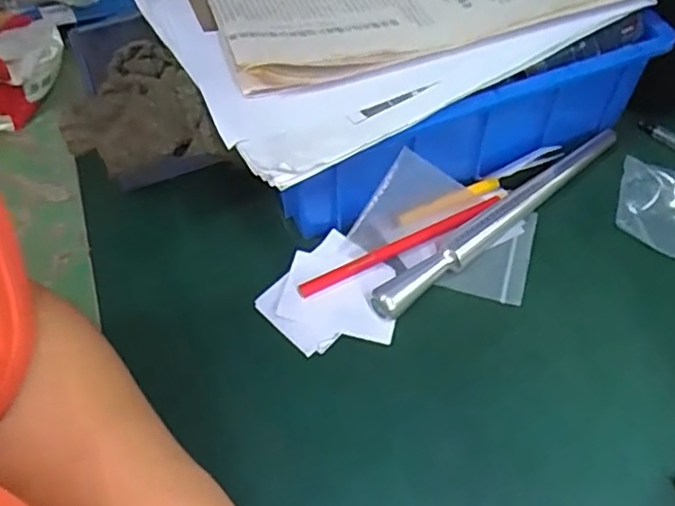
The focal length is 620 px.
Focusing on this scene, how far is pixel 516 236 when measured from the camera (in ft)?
1.396

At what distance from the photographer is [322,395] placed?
36.8 cm

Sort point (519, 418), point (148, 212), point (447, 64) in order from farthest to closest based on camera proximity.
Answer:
point (148, 212)
point (447, 64)
point (519, 418)

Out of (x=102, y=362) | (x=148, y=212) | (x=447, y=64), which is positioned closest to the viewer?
(x=102, y=362)

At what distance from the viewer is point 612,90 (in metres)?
0.437

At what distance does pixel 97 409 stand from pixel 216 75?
0.229m

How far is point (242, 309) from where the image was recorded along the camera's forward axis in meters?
0.399

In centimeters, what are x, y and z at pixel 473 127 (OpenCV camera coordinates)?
(8.9, -8.1, 40.4)

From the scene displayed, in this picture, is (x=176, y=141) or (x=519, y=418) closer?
(x=519, y=418)

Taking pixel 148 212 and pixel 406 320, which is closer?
pixel 406 320

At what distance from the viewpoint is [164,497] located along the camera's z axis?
249 millimetres

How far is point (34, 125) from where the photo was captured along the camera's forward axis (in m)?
1.914

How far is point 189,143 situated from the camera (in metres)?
0.398

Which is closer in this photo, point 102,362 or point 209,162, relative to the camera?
point 102,362

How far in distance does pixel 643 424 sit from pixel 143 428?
0.265 meters

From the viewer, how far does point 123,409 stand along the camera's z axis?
27.1 cm

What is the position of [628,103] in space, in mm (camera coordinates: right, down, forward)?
(218, -112, 465)

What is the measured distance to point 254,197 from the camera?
1.457 ft

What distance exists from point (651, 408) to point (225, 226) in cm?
29.1

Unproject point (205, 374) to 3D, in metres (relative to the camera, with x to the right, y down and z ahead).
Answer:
(-0.081, 0.075, 0.381)

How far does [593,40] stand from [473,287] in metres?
0.180

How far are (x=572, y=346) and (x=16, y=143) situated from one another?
1.989 m

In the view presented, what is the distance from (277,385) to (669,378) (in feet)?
0.756
